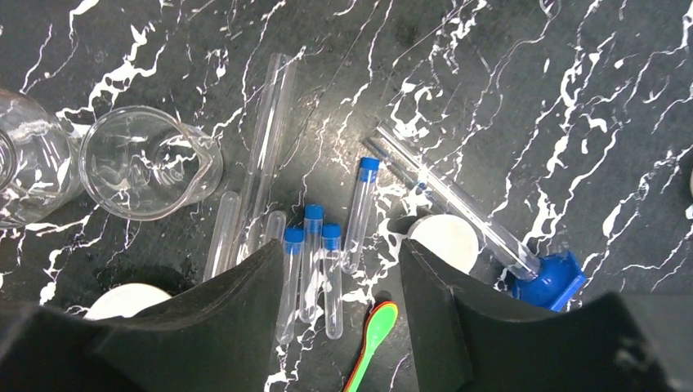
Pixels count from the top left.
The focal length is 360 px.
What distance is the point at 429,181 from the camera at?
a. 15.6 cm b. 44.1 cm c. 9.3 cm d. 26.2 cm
d.
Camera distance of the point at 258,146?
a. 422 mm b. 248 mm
b.
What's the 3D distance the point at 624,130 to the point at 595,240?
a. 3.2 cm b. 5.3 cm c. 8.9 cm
c.
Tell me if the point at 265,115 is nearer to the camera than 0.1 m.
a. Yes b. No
b.
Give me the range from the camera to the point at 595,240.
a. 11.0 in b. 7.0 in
a.
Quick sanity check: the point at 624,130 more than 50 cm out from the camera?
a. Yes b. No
b.
